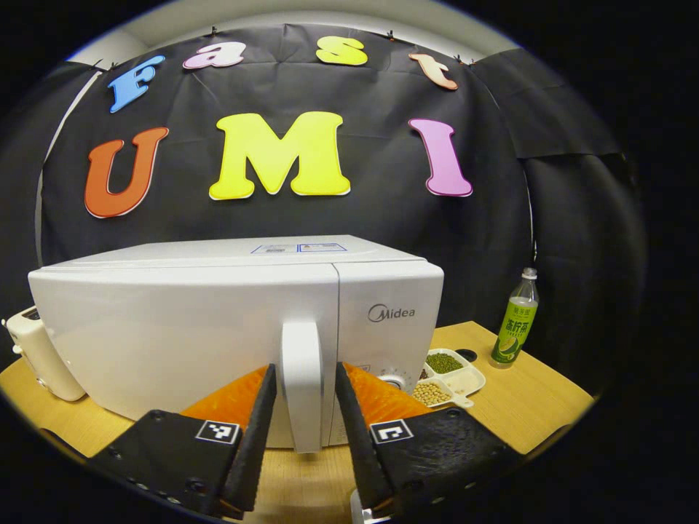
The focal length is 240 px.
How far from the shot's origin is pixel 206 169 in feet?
1.418

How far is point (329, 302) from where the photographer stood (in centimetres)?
12.4

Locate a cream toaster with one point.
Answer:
(40, 354)

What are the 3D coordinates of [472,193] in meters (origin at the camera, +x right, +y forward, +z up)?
(0.379, 0.608, 0.229)

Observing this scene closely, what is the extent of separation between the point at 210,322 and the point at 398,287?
0.364 feet

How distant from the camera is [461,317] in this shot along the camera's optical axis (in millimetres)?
644

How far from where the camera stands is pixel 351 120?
520 millimetres

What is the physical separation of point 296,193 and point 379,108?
39.5 cm

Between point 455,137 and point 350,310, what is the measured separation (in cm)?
74.3

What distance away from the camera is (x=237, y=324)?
0.116m

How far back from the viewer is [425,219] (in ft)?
1.926

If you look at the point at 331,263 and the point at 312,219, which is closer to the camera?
the point at 331,263

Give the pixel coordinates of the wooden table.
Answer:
[525, 407]

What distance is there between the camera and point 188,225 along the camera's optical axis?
0.436m

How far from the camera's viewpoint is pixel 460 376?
298 mm

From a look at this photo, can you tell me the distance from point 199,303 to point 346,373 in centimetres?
9.7

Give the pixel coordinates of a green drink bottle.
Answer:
(515, 320)

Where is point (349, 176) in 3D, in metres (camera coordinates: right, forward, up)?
(0.007, 0.535, 0.237)

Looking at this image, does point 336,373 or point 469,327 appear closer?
point 336,373

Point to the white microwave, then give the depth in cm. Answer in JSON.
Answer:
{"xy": [175, 327], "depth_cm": 10.7}
